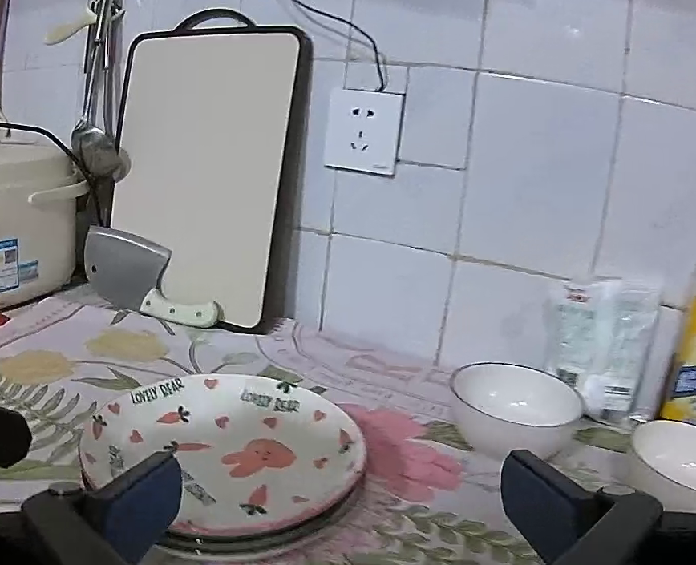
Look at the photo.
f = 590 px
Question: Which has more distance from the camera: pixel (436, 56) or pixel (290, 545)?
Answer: pixel (436, 56)

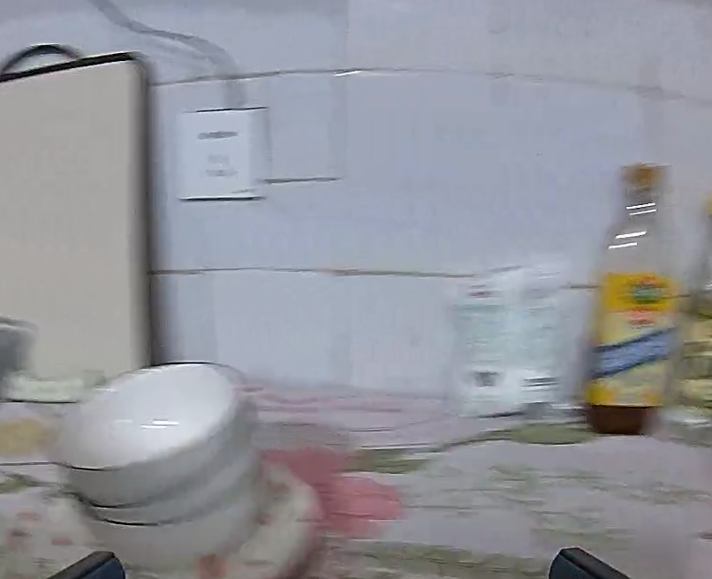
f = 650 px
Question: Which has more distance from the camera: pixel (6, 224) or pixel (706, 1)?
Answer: pixel (6, 224)

